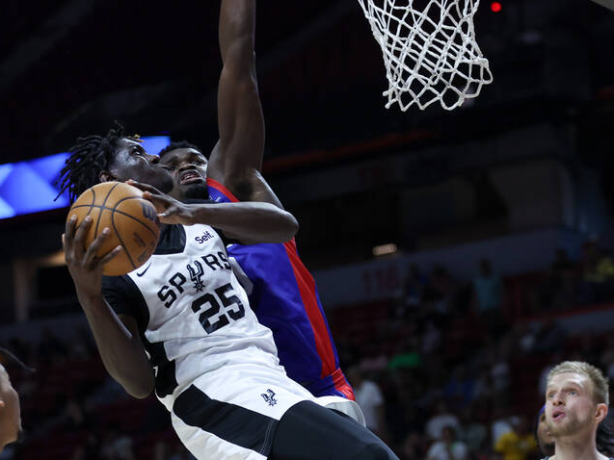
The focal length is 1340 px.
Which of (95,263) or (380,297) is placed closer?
(95,263)

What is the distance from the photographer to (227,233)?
13.3 ft

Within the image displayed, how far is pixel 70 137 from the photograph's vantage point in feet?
64.7

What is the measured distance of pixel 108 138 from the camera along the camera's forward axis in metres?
4.44

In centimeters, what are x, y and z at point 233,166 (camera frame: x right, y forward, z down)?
(-25, 450, -21)

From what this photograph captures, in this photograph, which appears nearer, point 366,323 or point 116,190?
point 116,190

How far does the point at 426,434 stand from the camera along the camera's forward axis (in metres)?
15.4

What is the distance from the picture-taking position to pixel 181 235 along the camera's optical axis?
4.32m

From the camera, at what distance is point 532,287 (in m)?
20.3

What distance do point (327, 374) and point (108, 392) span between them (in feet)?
53.9

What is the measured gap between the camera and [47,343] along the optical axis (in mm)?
22056

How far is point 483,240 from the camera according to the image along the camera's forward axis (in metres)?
22.0

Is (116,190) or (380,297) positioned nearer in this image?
(116,190)

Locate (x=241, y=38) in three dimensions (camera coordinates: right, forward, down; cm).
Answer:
(-22, 453, -65)

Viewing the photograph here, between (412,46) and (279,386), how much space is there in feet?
6.97

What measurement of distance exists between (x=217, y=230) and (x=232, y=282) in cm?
25

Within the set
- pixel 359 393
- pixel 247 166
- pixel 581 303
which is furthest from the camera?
pixel 581 303

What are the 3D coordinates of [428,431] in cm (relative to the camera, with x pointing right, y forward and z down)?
(139, 1548, 232)

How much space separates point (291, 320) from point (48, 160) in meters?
16.3

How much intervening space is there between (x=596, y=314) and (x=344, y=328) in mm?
4058

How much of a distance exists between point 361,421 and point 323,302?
60.4 ft

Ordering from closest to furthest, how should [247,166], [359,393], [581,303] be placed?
[247,166] < [359,393] < [581,303]

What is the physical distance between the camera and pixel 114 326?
12.7 ft
